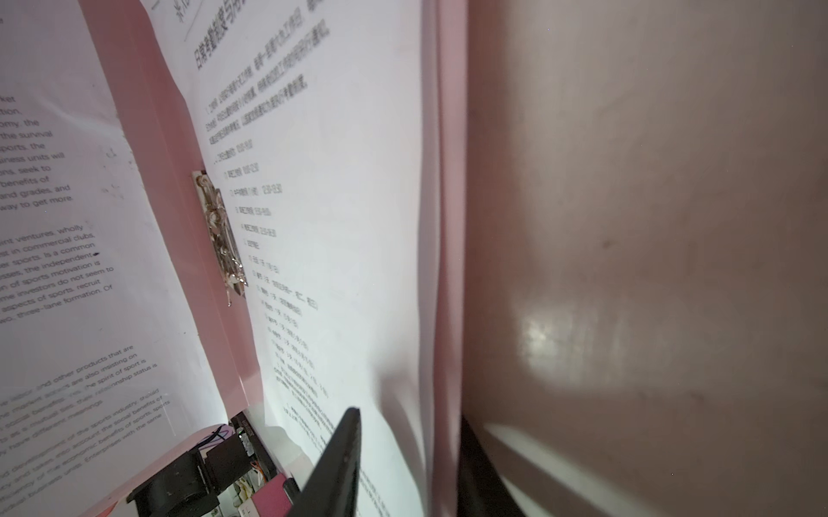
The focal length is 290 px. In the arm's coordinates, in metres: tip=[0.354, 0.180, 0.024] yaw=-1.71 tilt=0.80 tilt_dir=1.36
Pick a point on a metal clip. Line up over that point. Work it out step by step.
Metal clip: pixel (222, 239)
Going straight down, the gripper lands at: (405, 414)
Error right in the picture ≈ -0.211 m
Error up in the picture ≈ 0.002 m
Picture right, in the arm's axes = (cos(yaw), sin(yaw)) = (cos(-1.71), sin(-1.71)) = (-0.139, -0.990)
Picture up, in the arm's axes = (-sin(yaw), cos(yaw)) = (0.990, -0.139)
Move = error right × picture right + error up × picture up = -0.211 × (-0.139, -0.990) + 0.002 × (0.990, -0.139) = (0.031, 0.209) m
Target = tip + move = (0.354, 0.180) + (0.031, 0.209) = (0.385, 0.389) m
Length of the move = √(0.031² + 0.209²) = 0.211 m
Lined up before moving (within 0.02 m)? 0.211 ≥ 0.02, so no
